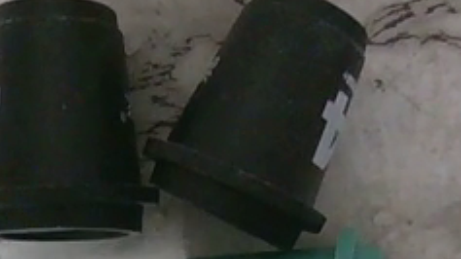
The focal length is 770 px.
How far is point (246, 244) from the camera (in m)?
0.16
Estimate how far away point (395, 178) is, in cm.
16.3
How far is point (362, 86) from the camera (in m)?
0.16
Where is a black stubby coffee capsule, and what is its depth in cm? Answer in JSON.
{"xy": [244, 156], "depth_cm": 13.0}
